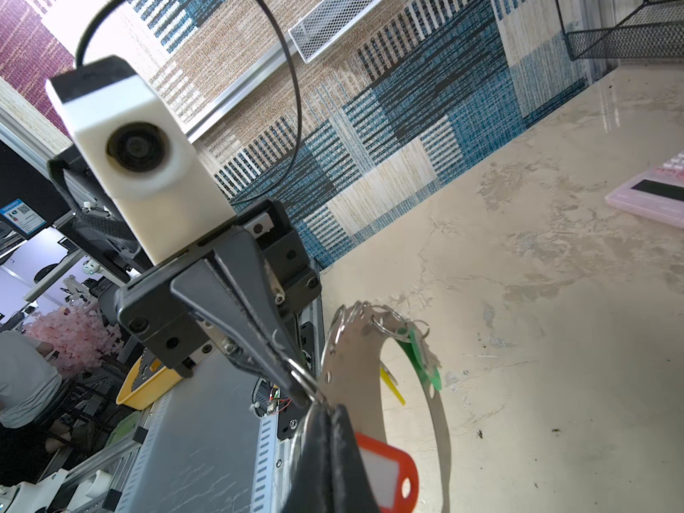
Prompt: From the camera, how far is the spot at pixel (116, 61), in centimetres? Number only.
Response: 10.7

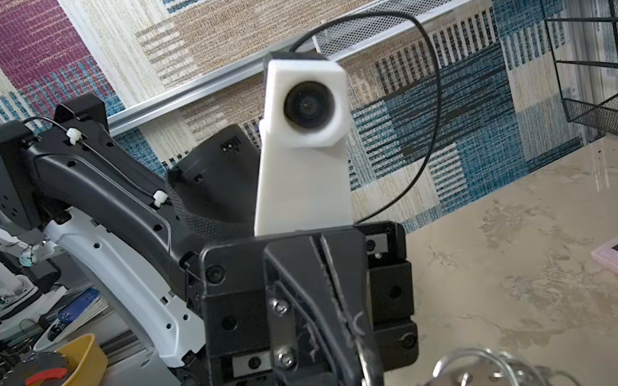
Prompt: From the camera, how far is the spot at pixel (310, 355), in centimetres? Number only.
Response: 14.0

